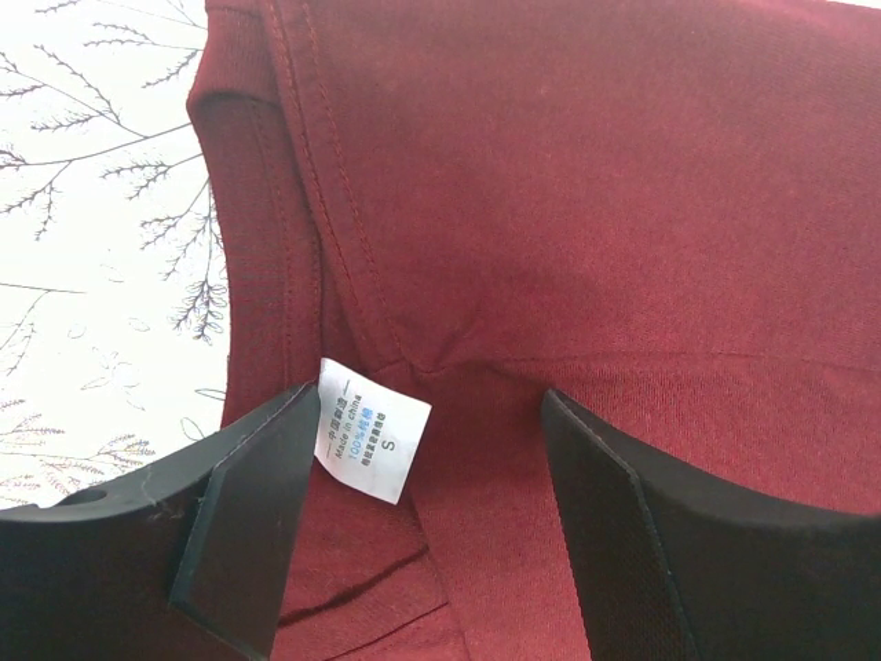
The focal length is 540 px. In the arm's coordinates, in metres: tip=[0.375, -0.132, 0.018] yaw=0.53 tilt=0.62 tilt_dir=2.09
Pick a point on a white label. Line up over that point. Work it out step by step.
White label: pixel (372, 426)
Where the gripper would land: (424, 400)
Gap right in the picture ≈ -0.014 m
Gap up in the picture ≈ -0.007 m
Picture right, in the arm's axes = (cos(yaw), sin(yaw)) = (cos(0.53), sin(0.53)) = (0.863, 0.506)
Picture up, in the arm's axes = (-sin(yaw), cos(yaw)) = (-0.506, 0.863)
Move = gap right * picture right + gap up * picture up = -0.014 * (0.863, 0.506) + (-0.007) * (-0.506, 0.863) = (-0.009, -0.013) m
New position = tip + move = (0.375, -0.132) + (-0.009, -0.013) = (0.366, -0.145) m
Length of the move = sqrt((-0.009)^2 + (-0.013)^2) = 0.016 m
Lined up before the move (within 0.02 m)? 0.016 < 0.02, so yes
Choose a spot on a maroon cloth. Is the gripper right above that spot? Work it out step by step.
Maroon cloth: pixel (487, 203)
Where the gripper would land: (424, 400)
Gap right in the picture ≈ 0.016 m
Gap up in the picture ≈ 0.053 m
Picture right, in the arm's axes = (cos(yaw), sin(yaw)) = (cos(0.53), sin(0.53)) = (0.863, 0.506)
Picture up, in the arm's axes = (-sin(yaw), cos(yaw)) = (-0.506, 0.863)
Move = gap right * picture right + gap up * picture up = 0.016 * (0.863, 0.506) + 0.053 * (-0.506, 0.863) = (-0.013, 0.054) m
New position = tip + move = (0.375, -0.132) + (-0.013, 0.054) = (0.362, -0.078) m
Length of the move = sqrt((-0.013)^2 + 0.054^2) = 0.056 m
Lined up (within 0.02 m)? 0.056 >= 0.02, so no
